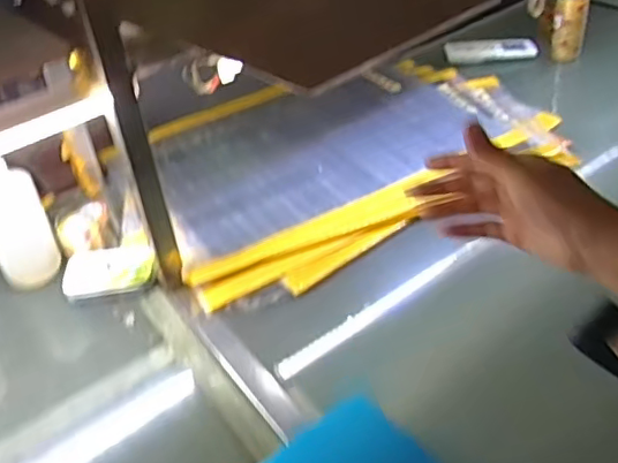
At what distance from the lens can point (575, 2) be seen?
3.551 feet

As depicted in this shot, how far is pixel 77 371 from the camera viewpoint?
0.740 meters

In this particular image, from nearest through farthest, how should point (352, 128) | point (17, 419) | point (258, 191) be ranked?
point (17, 419)
point (258, 191)
point (352, 128)

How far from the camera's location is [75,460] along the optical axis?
640 mm

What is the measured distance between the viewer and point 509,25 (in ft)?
4.014

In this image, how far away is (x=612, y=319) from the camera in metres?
0.417

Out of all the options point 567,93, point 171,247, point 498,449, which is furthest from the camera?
point 567,93

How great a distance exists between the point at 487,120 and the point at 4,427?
78.7 centimetres

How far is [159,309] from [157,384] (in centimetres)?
11.4

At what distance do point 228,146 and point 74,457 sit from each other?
534 mm

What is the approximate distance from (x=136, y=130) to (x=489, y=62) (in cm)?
77.3

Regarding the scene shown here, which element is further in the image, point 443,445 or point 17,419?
point 443,445

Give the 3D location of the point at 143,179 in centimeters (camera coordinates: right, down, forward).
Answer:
(-17.8, -5.8, 68.6)

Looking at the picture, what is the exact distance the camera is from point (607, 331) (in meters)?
0.416

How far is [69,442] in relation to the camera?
65.0cm

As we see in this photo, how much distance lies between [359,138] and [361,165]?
82mm

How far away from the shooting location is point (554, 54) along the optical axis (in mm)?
1161

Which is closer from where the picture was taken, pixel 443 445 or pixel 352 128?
pixel 443 445

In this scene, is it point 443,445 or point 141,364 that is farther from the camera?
point 443,445

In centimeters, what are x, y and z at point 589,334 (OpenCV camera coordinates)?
(17.4, 6.2, 42.3)

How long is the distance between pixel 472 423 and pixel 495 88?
0.535 metres

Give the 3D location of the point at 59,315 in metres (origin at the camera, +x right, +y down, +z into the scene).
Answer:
(-0.328, 0.107, 0.847)

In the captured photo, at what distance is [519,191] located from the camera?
1.503 ft
